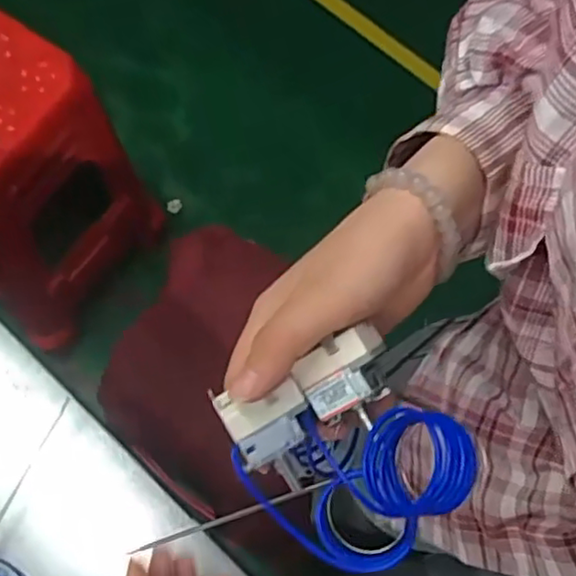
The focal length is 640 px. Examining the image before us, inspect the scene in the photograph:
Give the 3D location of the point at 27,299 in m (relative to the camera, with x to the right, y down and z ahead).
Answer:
(-0.474, 0.020, 1.124)

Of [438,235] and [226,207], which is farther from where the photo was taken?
[226,207]

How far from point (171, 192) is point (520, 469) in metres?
1.140

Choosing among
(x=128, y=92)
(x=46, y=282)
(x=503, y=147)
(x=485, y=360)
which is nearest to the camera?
(x=503, y=147)

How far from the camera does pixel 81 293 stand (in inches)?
46.39

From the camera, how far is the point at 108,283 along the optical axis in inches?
47.86

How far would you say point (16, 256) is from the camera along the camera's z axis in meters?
1.070

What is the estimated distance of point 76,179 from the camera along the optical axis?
108.4 centimetres

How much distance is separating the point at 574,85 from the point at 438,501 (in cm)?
16.1

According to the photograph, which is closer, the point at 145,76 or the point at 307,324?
the point at 307,324

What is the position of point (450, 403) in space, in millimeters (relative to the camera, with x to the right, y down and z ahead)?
(104, 75, 422)

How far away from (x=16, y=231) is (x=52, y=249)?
3.24 inches

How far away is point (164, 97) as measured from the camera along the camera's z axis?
5.303 ft

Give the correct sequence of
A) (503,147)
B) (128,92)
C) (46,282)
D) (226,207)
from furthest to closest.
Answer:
(128,92) → (226,207) → (46,282) → (503,147)

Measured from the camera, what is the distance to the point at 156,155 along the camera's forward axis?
149.7 cm

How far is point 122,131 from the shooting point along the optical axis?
1.439 metres

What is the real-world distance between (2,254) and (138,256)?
0.273 m

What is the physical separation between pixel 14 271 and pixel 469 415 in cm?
90.6

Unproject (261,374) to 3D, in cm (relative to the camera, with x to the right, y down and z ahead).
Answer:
(-1.1, 3.6, 26.2)

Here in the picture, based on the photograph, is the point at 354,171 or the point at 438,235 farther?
the point at 354,171

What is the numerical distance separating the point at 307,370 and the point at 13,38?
33.04 inches

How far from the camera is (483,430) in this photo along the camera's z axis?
1.280 feet

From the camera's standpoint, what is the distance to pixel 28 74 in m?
0.905
